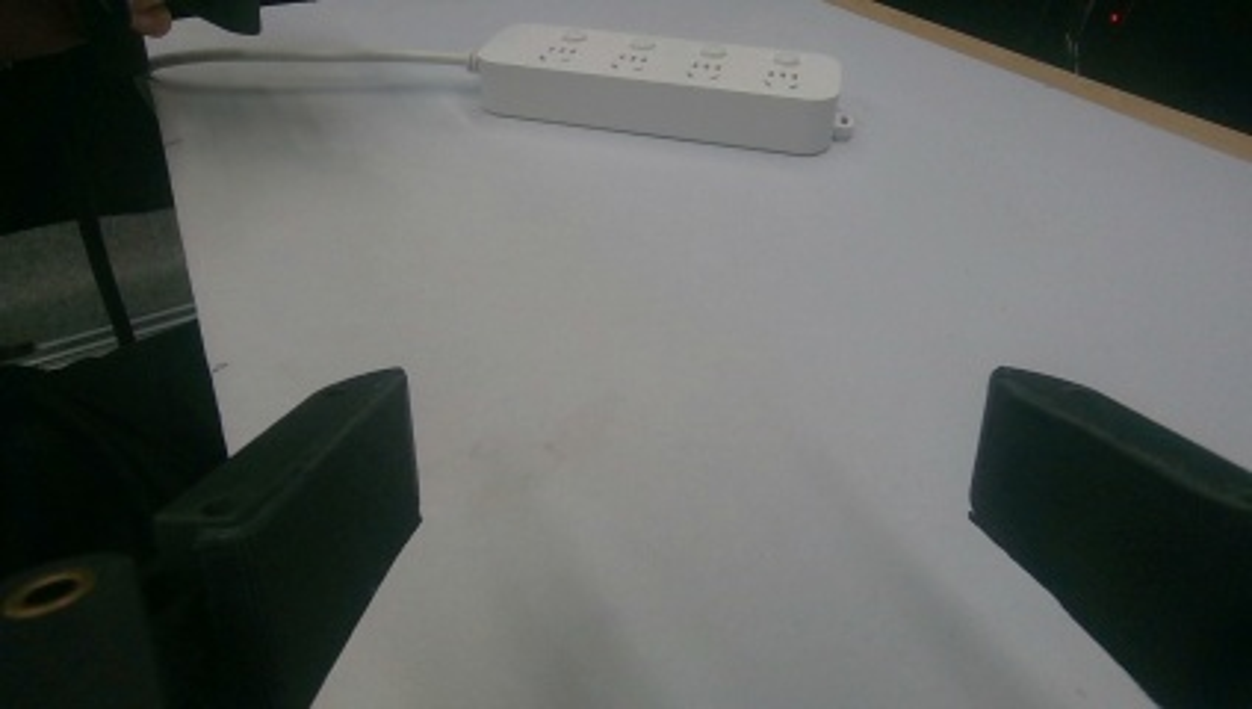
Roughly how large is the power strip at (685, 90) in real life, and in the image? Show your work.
Actual size ≈ 19.6 cm
Opposite edges: (475, 68), (836, 107)
Size in pixels = sqrt((836 - 475)^2 + (107 - 68)^2) = 363 px
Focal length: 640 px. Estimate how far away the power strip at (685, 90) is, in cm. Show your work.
Depth = focal length * actual size / size in pixels = 640 * 19.6 / 363 = 34.6 cm
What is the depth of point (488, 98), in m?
0.366
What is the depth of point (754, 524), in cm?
18.3
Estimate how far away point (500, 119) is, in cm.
36.7
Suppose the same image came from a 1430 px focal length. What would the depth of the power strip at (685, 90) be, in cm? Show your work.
Depth = focal length * actual size / size in pixels = 1430 * 19.6 / 363 = 77.2 cm
